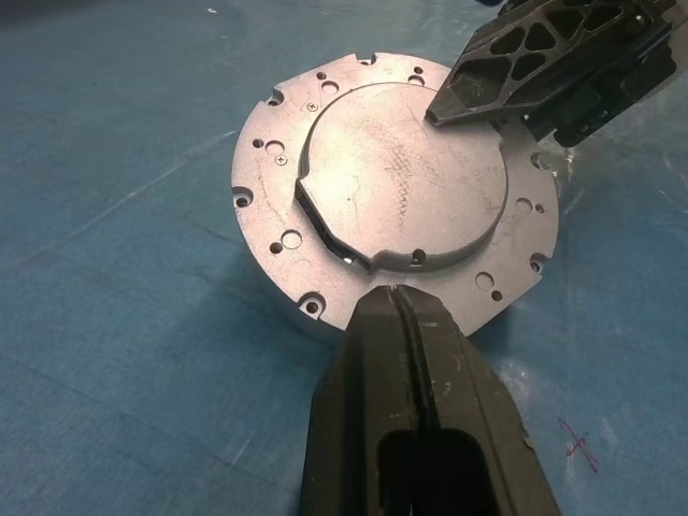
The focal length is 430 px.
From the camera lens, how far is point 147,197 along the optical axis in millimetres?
179

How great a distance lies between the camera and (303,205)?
0.113 m

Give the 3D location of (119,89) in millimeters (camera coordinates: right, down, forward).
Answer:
(-149, -112, 268)

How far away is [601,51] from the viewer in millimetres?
130

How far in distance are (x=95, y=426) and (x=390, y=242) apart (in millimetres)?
91

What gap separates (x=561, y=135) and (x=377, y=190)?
106mm

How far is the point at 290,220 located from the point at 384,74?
61 mm

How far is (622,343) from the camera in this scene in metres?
0.133

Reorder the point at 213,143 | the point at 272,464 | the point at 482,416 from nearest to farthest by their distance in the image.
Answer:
the point at 482,416, the point at 272,464, the point at 213,143

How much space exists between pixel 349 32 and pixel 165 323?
0.329 meters

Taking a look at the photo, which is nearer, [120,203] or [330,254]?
[330,254]

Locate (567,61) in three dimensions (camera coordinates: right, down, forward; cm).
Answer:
(6.7, -6.2, 12.9)

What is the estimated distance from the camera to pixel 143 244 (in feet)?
0.517

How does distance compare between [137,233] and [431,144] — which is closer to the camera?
[431,144]

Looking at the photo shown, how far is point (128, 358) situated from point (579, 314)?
14.4 cm

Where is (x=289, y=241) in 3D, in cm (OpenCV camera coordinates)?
(-1.6, -0.5, 11.0)

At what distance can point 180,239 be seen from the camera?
0.161 m

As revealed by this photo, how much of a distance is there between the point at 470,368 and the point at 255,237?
0.064 metres

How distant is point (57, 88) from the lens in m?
0.265

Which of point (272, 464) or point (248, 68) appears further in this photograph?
point (248, 68)

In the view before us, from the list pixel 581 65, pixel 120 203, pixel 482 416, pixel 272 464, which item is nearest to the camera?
pixel 482 416

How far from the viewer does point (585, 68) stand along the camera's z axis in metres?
0.132

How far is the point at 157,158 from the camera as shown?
0.666ft
